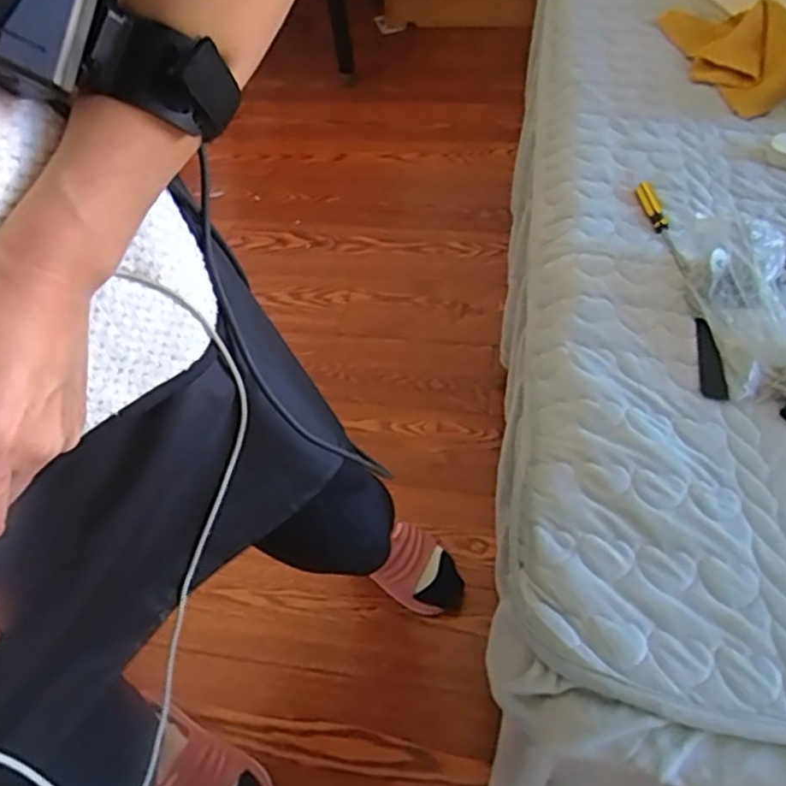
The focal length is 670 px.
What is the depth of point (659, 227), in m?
0.73
